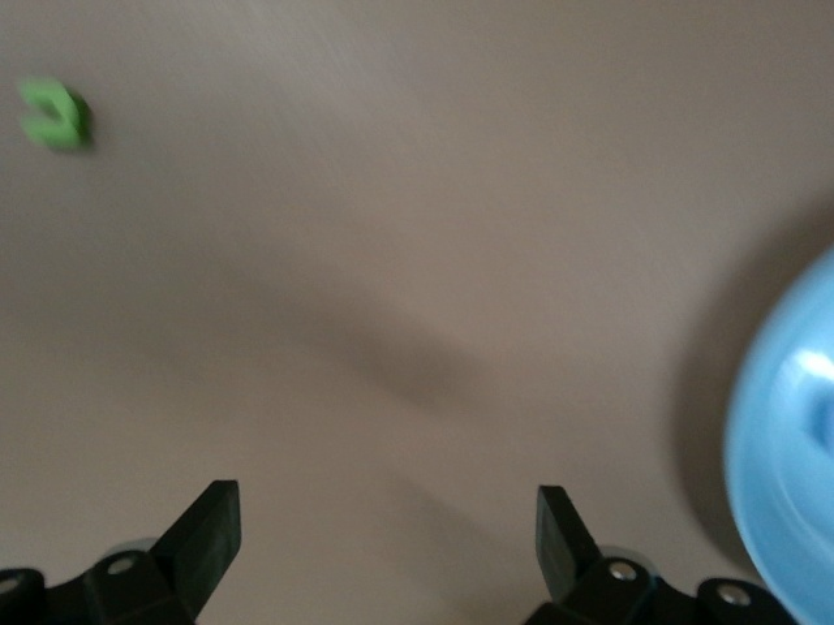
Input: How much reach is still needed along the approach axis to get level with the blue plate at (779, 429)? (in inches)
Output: Roughly 1.6 in ahead of the tips.
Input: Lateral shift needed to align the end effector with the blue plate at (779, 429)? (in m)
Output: Estimate: 0.155 m right.
